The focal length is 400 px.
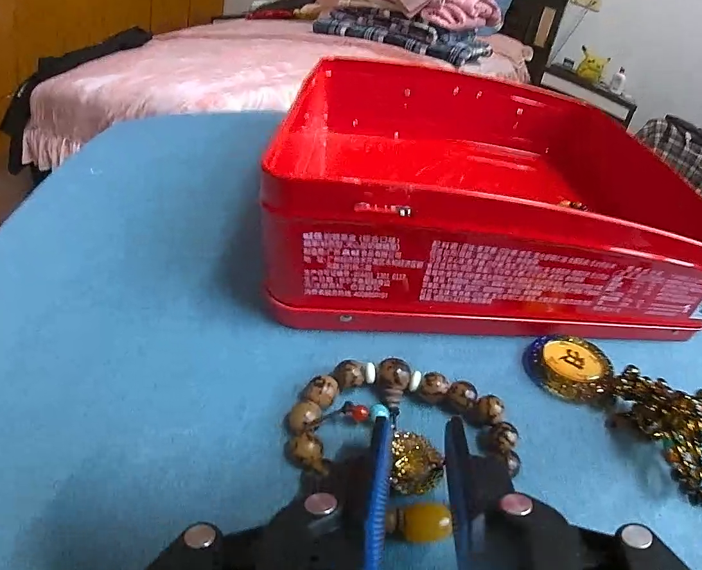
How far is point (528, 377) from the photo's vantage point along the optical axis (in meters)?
0.148

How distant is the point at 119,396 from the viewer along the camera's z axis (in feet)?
0.430

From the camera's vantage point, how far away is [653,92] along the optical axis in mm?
1507

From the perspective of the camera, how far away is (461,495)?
0.076 metres

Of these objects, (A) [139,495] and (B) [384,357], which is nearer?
(A) [139,495]

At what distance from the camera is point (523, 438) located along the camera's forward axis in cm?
12.7

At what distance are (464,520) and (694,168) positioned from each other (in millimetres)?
2203

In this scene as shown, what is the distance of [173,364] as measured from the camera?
0.473 feet

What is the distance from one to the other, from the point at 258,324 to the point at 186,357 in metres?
0.033

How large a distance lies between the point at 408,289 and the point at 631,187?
0.735 feet

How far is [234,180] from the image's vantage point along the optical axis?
0.834ft

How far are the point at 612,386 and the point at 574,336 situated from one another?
0.122 ft

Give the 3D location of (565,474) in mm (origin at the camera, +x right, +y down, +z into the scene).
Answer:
(76, 68, 115)

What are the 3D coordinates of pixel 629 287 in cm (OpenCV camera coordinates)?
(11.9, -0.2, 14.1)

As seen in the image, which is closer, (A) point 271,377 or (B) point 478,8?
(A) point 271,377

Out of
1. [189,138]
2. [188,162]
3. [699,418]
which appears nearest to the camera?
[699,418]

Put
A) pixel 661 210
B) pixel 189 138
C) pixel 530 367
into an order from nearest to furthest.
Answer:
1. pixel 530 367
2. pixel 661 210
3. pixel 189 138

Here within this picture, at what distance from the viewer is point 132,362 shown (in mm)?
143

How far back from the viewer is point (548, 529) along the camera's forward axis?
0.057m

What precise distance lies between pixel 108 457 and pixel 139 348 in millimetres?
49

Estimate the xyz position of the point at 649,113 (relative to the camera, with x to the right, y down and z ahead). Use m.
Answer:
(1.577, -1.036, 1.581)

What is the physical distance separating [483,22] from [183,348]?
1472 mm

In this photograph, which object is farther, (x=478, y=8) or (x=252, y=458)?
(x=478, y=8)
